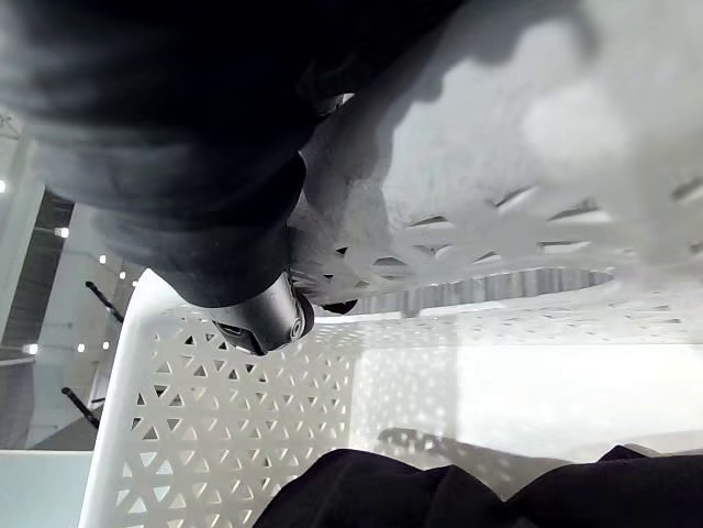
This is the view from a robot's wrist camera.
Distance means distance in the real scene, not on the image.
point (294,373) to point (564,106) straight line	23 centimetres.
point (558,482) depth value	13 centimetres.
point (294,373) distance to camera	25 centimetres.
lens-to-point (513,369) distance	24 centimetres.
point (564,106) camera distance	4 centimetres.
point (270,162) depth estimate	5 centimetres.
front-most of point (524,69), point (219,349)	Point (524,69).
